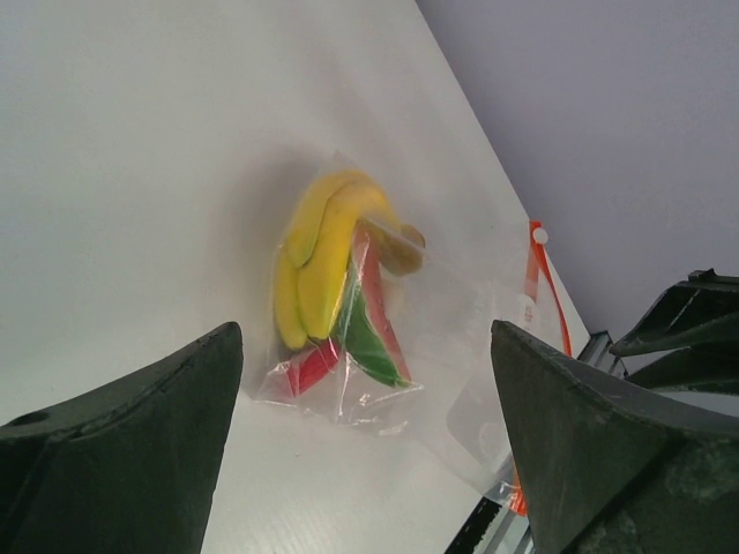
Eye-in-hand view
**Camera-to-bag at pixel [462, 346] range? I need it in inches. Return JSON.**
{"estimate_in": 12.7}

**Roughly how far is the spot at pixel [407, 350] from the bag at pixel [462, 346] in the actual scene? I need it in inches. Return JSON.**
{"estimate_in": 2.0}

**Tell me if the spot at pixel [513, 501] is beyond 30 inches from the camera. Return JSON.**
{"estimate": false}

